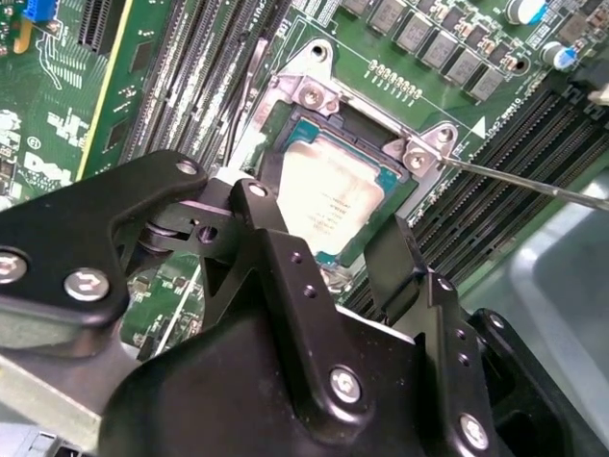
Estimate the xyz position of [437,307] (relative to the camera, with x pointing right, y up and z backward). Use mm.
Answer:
(36, -21, -104)

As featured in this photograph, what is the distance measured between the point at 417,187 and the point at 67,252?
127 mm

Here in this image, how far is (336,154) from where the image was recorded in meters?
0.14

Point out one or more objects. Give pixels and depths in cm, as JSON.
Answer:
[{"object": "cpu", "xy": [327, 181], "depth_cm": 14.9}, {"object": "socket", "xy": [312, 88], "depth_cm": 13.4}]

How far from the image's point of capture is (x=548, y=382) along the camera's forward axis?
10.1 cm

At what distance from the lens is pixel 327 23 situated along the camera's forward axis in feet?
0.41

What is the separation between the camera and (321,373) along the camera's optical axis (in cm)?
6.4

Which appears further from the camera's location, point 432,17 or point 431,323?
point 432,17

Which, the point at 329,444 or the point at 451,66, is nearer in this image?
the point at 329,444

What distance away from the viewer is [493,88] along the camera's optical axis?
5.07 inches

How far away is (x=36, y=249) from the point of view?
6.4 centimetres

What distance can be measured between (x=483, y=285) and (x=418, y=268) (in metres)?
0.08

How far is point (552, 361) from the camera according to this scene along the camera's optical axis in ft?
0.45

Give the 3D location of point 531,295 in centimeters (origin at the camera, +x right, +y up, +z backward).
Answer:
(9.4, -2.8, -15.7)

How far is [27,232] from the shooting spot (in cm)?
6.6

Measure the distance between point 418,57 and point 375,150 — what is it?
0.118ft

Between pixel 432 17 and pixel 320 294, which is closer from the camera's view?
pixel 320 294

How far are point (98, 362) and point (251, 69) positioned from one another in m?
0.11
